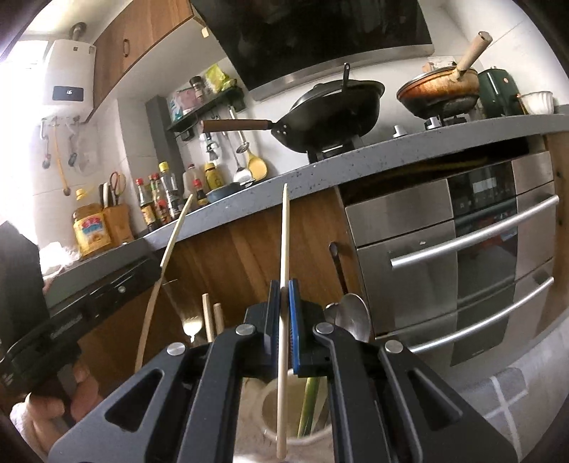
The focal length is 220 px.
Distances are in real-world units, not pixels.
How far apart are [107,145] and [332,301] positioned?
1207mm

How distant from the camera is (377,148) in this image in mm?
293

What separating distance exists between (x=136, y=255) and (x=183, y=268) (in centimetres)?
12.3

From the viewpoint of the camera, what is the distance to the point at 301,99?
1.680ft

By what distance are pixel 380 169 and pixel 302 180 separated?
0.410ft

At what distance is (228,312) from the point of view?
1.615 ft

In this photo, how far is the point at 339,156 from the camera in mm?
312

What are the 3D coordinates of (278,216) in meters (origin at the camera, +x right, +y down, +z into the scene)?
(-0.006, -0.030, 0.393)

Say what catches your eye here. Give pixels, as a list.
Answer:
- holder (270,424)

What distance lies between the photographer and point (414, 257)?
30.8 centimetres

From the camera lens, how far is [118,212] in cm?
76.7

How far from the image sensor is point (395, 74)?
682mm

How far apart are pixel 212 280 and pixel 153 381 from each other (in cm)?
44.4

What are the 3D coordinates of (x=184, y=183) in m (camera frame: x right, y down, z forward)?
(-0.448, -0.226, 0.916)

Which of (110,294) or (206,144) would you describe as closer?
(110,294)

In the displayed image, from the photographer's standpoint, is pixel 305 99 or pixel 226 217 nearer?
pixel 226 217

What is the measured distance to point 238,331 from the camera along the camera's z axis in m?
0.08

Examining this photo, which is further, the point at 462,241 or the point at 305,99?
the point at 305,99
